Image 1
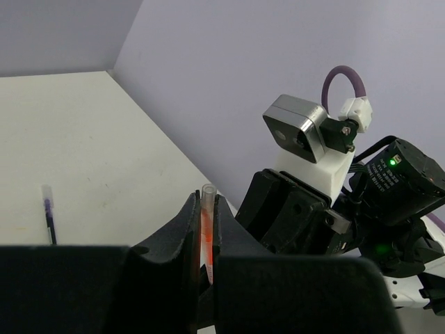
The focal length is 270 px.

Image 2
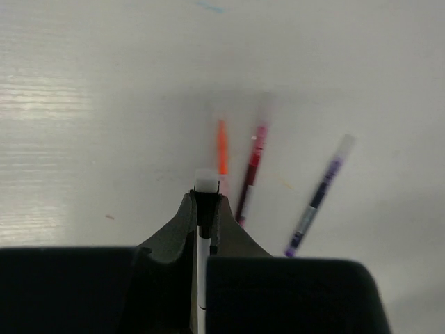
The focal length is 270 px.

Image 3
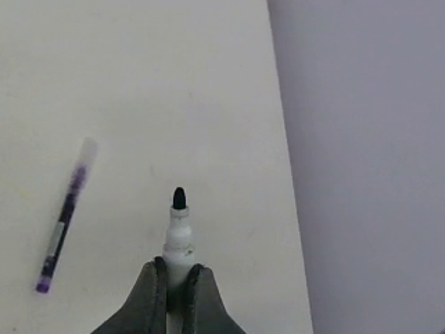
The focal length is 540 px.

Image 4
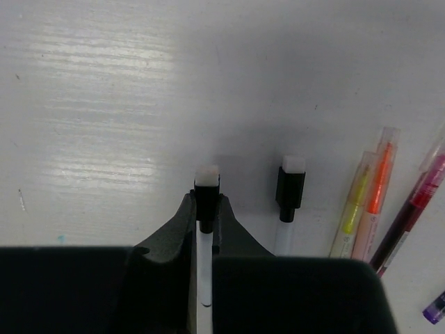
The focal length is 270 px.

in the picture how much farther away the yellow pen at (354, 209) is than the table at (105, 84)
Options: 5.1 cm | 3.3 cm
3.3 cm
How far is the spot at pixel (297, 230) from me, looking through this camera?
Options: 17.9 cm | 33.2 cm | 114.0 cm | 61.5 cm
17.9 cm
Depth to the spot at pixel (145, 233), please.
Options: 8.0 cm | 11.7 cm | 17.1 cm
17.1 cm
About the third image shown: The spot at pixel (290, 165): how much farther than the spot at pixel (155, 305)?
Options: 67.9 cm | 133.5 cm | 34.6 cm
67.9 cm
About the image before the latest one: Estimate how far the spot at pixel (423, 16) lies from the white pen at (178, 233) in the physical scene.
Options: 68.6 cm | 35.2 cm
68.6 cm
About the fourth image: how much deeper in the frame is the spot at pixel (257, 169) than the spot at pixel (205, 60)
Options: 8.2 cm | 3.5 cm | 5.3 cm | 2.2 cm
2.2 cm
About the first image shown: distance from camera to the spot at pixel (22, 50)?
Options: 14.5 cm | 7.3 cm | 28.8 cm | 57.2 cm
57.2 cm
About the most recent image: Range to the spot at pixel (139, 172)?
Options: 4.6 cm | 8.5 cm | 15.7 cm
15.7 cm
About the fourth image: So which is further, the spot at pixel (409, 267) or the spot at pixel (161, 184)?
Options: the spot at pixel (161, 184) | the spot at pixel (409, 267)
the spot at pixel (409, 267)
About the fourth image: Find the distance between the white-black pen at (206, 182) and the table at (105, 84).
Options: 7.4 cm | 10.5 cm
7.4 cm
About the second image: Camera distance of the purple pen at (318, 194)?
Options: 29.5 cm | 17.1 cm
29.5 cm
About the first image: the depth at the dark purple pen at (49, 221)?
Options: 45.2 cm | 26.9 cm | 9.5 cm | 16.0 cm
45.2 cm
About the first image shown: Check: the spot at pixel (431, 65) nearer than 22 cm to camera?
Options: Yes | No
No
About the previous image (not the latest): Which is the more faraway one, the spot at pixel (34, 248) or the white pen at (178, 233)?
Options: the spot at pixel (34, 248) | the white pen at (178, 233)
the spot at pixel (34, 248)
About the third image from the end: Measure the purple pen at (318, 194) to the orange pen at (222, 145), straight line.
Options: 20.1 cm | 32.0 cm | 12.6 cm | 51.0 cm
12.6 cm
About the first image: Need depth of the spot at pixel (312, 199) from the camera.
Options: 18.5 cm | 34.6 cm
18.5 cm
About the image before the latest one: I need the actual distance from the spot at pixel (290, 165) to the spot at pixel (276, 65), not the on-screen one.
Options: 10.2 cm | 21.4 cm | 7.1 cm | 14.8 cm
14.8 cm
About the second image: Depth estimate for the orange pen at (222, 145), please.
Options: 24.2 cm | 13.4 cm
24.2 cm
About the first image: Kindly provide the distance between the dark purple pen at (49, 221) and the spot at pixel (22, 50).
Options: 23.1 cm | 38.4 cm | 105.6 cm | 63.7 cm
38.4 cm
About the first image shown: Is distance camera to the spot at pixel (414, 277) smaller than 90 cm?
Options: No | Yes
Yes
